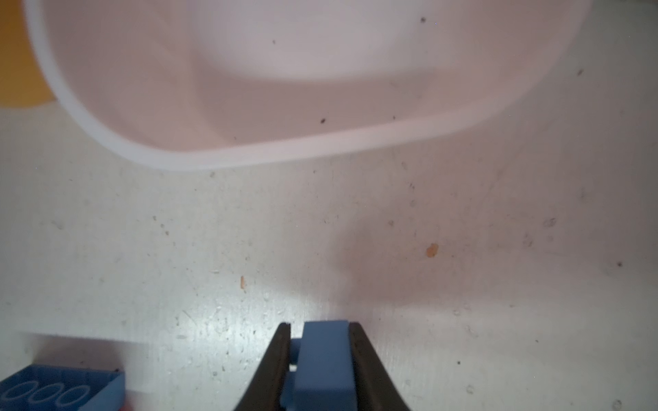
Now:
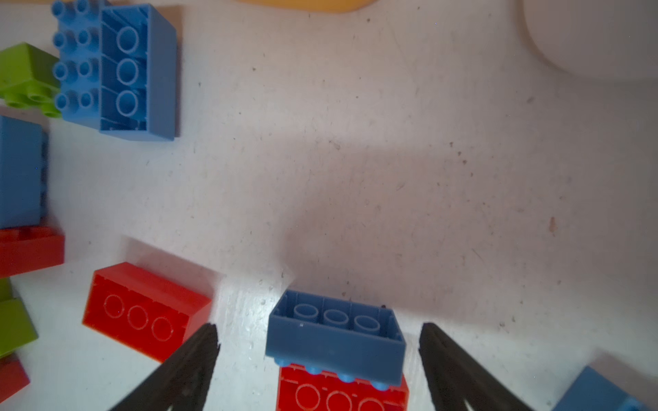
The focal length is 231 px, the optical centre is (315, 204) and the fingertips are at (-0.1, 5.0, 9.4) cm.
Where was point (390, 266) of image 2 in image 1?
[118, 332]
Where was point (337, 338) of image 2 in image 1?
out of view
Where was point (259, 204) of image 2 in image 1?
out of view
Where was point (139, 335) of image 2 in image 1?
out of view
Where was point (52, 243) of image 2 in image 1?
out of view
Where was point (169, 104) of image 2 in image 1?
out of view
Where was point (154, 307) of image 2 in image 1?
out of view
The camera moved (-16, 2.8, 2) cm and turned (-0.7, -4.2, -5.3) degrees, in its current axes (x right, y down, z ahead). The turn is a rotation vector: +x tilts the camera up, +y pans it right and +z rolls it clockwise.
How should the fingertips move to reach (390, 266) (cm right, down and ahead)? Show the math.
In image 1: (118, 332)
Lens distortion: small
With the camera's turn undone = (118, 332) rotated by (0.7, 4.2, 5.3) degrees = (137, 304)
Shift in x = 137 − 390 = -253 px
Pixels from centre = 137 − 315 = -178 px
Depth = (focal length × move right − pixels from centre × move ahead) / shift = (231 × (-16) − (-178) × 2) / (-253) = (-3696 − (-356)) / (-253) = -3340 / (-253) = 13.2 cm
Right of the camera ≈ 4.3 cm
Down from the camera ≈ 3.3 cm
Offset = (right, down, depth) − fingertips = (4.3, 3.3, 13.2) − (-0.1, 5.0, 9.4) = (4.4, -1.7, 3.8) cm
Between the fingers? no
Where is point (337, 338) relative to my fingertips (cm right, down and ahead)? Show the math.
In image 1: out of view, so can't triangulate
Depth ≈ 11.0 cm
Right of the camera ≈ 1.0 cm
Down from the camera ≈ 6.0 cm
Offset = (right, down, depth) − fingertips = (1.0, 6.0, 11.0) − (-0.1, 5.0, 9.4) = (1.1, 1.0, 1.6) cm
Between the fingers? maybe
